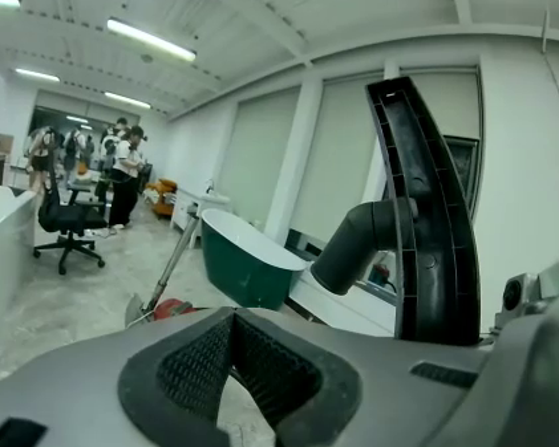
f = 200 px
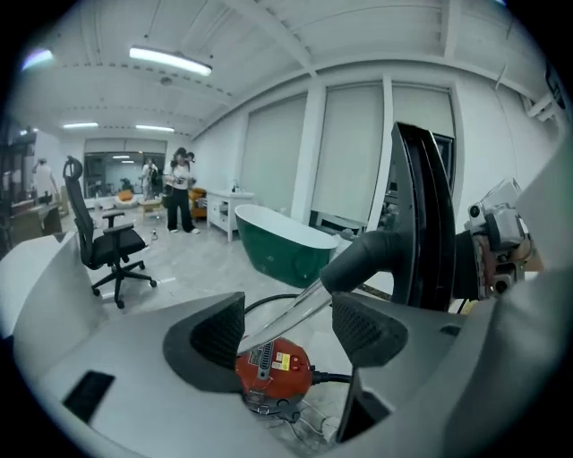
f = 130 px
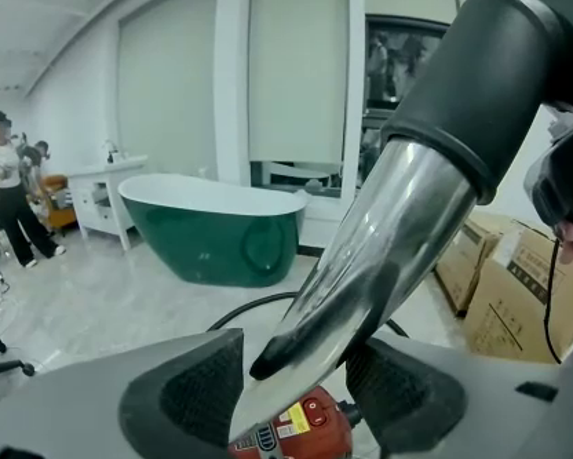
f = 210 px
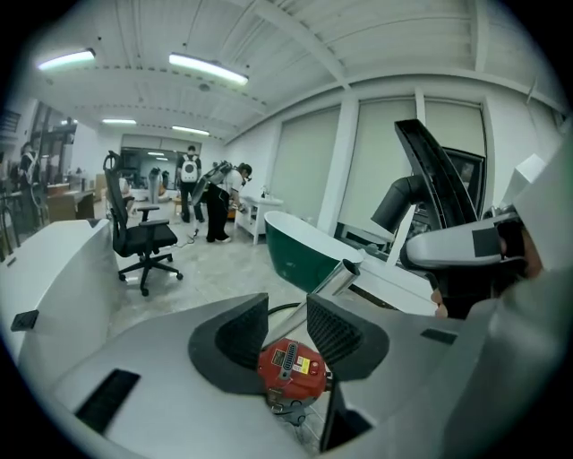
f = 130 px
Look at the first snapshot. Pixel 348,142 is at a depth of 6.4 feet.
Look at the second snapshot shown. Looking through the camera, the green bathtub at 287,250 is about 3.9 feet away.
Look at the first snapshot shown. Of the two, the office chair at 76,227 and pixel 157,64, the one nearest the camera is the office chair at 76,227.
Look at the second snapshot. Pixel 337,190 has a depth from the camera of 5.3 feet.
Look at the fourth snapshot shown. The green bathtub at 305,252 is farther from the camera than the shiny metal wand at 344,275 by 3.5 feet.
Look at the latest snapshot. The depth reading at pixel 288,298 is 4.0 feet.
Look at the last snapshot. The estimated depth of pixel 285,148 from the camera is 8.3 feet.
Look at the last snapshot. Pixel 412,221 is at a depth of 3.9 feet.
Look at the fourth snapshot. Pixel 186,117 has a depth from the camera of 9.0 feet.
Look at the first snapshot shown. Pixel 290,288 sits 5.8 feet from the camera.
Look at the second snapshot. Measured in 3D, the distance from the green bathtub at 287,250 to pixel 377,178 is 4.2 feet.
